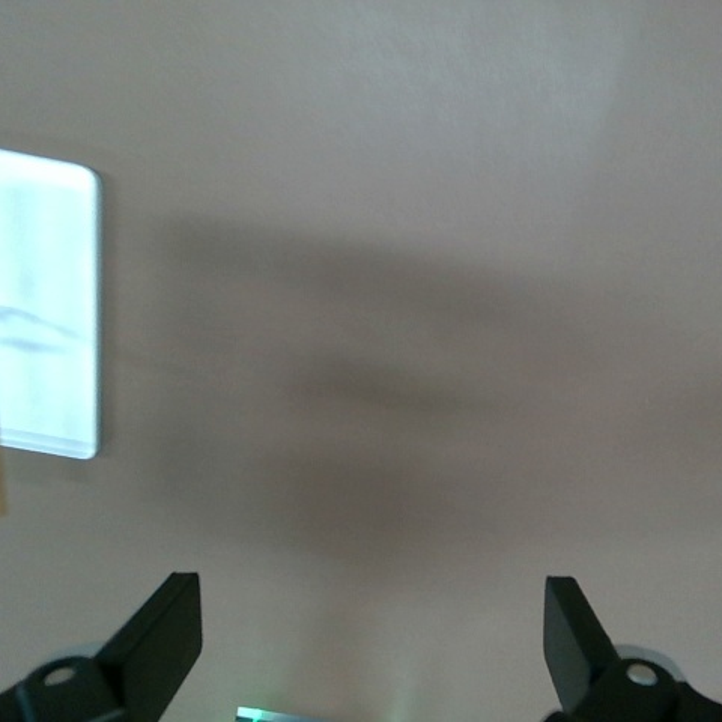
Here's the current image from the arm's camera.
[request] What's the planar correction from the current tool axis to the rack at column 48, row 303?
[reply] Left: 10.6 inches / up: 3.4 inches.
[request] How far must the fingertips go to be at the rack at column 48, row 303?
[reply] 15.9 inches.
